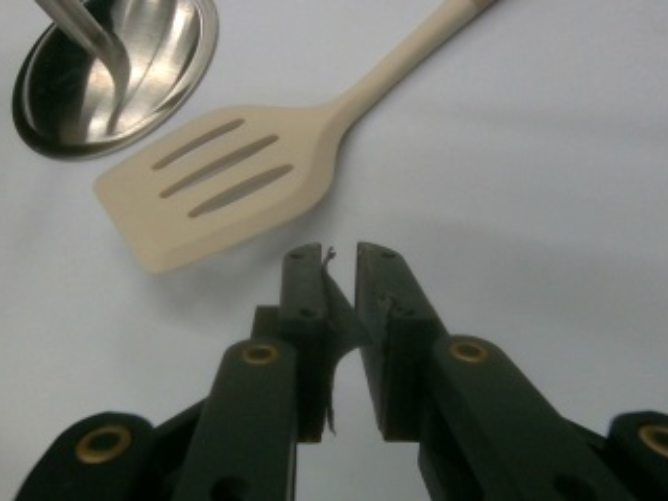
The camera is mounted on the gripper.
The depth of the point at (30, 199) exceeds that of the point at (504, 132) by 0.044 metres.
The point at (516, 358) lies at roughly 0.172 metres from the camera.
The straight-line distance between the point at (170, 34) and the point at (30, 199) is 0.131 metres.
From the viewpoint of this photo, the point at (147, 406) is 0.192 metres away.
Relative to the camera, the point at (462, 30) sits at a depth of 0.234 metres.
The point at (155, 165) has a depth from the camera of 0.199 metres.
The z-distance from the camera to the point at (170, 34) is 0.272 metres.
